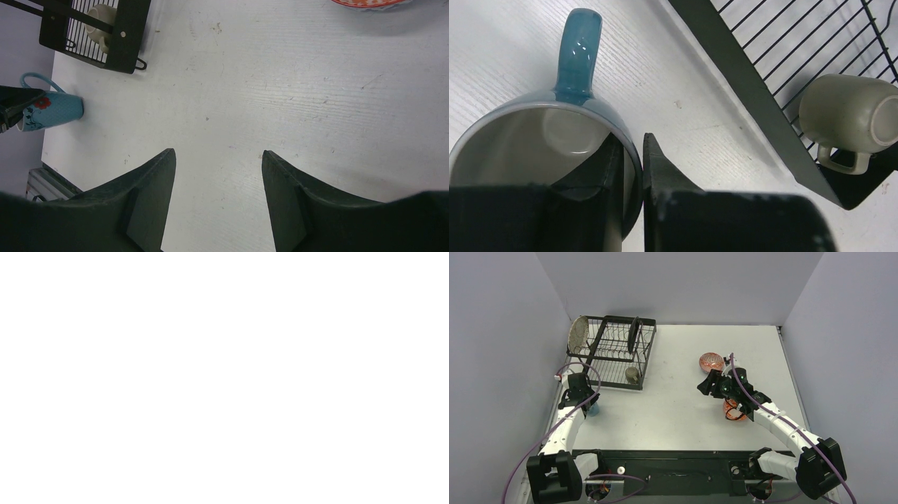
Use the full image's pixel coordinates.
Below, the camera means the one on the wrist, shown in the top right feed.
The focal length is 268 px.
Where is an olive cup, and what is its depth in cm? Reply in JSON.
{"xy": [854, 116], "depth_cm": 20.0}
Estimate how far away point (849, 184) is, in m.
0.231
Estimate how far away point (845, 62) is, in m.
0.270
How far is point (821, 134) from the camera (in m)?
0.229
